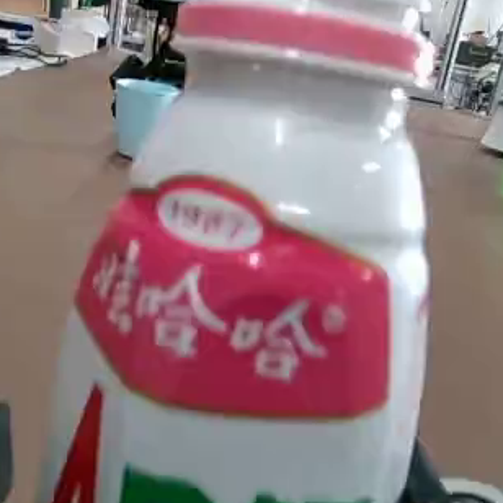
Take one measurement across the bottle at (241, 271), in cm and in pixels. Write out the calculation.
Physical size ≈ 4.8 cm
Edge pixels: (90, 250), (426, 298)
Apparent size = √((426 - 90)² + (298 - 250)²) = 339 px
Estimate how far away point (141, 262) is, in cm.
8.2
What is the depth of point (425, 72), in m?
0.089
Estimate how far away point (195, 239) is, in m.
0.080
